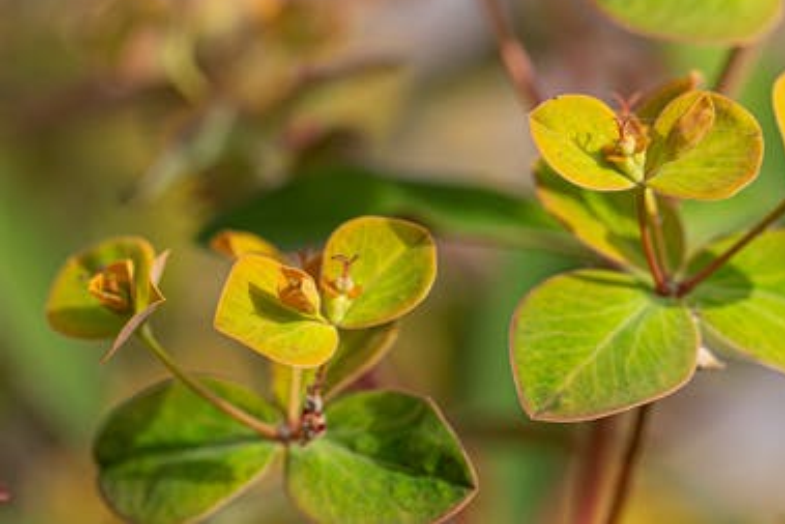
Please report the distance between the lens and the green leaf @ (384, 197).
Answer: About 219 mm from the camera.
